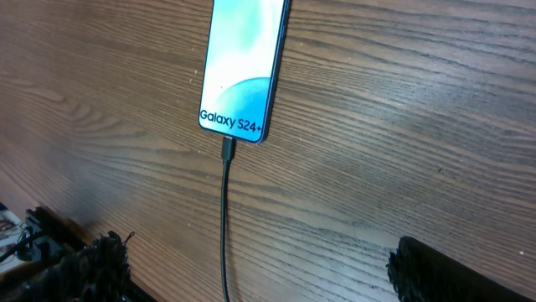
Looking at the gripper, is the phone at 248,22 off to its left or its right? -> left
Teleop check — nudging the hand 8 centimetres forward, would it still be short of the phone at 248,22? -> yes
